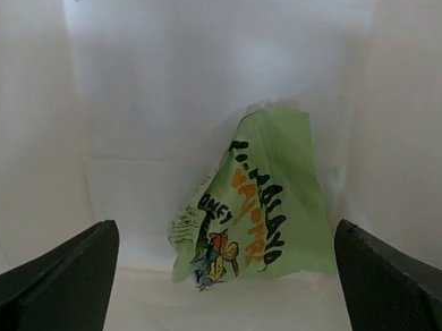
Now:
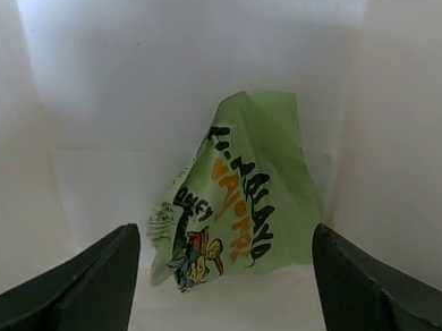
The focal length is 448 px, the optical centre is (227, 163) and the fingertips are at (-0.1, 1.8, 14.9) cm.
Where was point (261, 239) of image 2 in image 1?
[273, 246]
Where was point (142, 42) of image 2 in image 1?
[172, 65]
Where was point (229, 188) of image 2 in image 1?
[247, 195]
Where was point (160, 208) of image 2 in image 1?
[184, 212]
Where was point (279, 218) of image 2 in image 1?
[290, 226]
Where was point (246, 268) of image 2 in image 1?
[259, 272]
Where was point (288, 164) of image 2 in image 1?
[300, 177]
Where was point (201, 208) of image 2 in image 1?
[222, 212]
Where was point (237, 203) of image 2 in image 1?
[253, 210]
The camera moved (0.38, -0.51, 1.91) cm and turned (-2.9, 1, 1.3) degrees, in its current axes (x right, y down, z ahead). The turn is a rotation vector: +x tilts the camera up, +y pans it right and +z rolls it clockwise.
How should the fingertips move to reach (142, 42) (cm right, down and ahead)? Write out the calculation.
Same point in image 1: (172, 65)
Lens distortion: small
Without the rotation = (172, 65) rotated by (2.9, -1, -1.3) degrees = (161, 42)
Shift in x = 161 - 142 = 19 px
Pixels from centre = 161 - 227 = -66 px
Depth = (focal length * move right - pixels from centre * move ahead) / shift = (448 * 0.38 - (-66) * 1.91) / 19 = (170.24 - (-126.06)) / 19 = 296.3 / 19 = 15.6 cm
Right of the camera = (x - centre x) * depth / focal length = (142 - 227) * 15.6 / 448 = -3.0 cm
Down from the camera = (y - centre y) * depth / focal length = (42 - 163) * 15.6 / 448 = -4.2 cm
From the fingertips = (right, down, depth) - fingertips = (-3.0, -4.2, 15.6) - (-0.1, 1.8, 14.9) = (-2.9, -6.0, 0.7) cm
Would the fingertips close on that exact spot? no
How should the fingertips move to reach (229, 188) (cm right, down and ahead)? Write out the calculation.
Same point in image 1: (247, 195)
Lens distortion: small
Without the rotation = (247, 195) rotated by (2.9, -1, -1.3) degrees = (240, 172)
Shift in y = 172 - 188 = -16 px
Pixels from centre = 172 - 163 = 9 px
Depth = (focal length * move down - pixels from centre * move ahead) / shift = (448 * (-0.51) - 9 * 1.91) / (-16) = (-228.48 - 17.19) / (-16) = -245.67 / (-16) = 15.4 cm
Right of the camera = (x - centre x) * depth / focal length = (229 - 227) * 15.4 / 448 = 0.1 cm
Down from the camera = (y - centre y) * depth / focal length = (188 - 163) * 15.4 / 448 = 0.9 cm
From the fingertips = (right, down, depth) - fingertips = (0.1, 0.9, 15.4) - (-0.1, 1.8, 14.9) = (0.2, -0.9, 0.5) cm
Would the fingertips close on that exact spot? maybe
